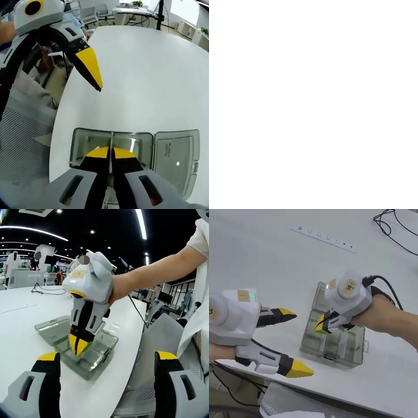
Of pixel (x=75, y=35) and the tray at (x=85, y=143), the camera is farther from the tray at (x=85, y=143).
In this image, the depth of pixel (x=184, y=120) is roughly 147 millimetres.
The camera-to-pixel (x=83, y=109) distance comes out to 194 millimetres.
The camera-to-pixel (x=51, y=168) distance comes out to 142 millimetres.
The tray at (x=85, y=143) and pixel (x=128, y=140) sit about 80 millimetres from each other.
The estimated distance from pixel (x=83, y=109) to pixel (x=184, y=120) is 231 millimetres.
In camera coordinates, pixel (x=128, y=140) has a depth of 151 millimetres.
